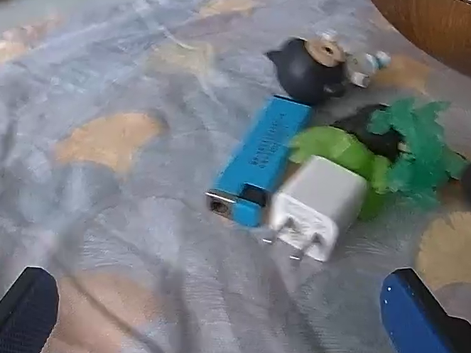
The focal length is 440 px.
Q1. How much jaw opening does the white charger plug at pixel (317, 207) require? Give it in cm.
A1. 3.0 cm

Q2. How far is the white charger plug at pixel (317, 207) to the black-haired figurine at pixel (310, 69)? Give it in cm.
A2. 9.3 cm

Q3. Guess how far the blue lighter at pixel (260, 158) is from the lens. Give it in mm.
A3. 197 mm

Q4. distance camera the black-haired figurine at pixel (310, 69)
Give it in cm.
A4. 22.3 cm

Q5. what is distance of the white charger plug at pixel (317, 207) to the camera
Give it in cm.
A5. 15.6 cm

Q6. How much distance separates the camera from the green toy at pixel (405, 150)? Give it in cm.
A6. 17.5 cm

